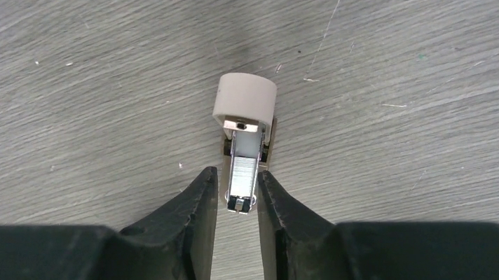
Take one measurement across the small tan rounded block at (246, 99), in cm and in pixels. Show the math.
Real size: about 2.5 cm
Endpoints: (217, 95), (274, 103)
Apparent size = sqrt((274 - 217)^2 + (103 - 95)^2) = 58 px
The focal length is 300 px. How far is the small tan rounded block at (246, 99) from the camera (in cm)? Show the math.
Distance = focal length * real size / apparent size = 300 * 2.5 / 58 = 12.9 cm
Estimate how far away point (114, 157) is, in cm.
19.9
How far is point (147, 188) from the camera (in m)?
0.204
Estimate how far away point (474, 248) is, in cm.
3.3
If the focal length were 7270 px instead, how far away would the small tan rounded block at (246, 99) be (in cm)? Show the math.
Distance = focal length * real size / apparent size = 7270 * 2.5 / 58 = 313.4 cm
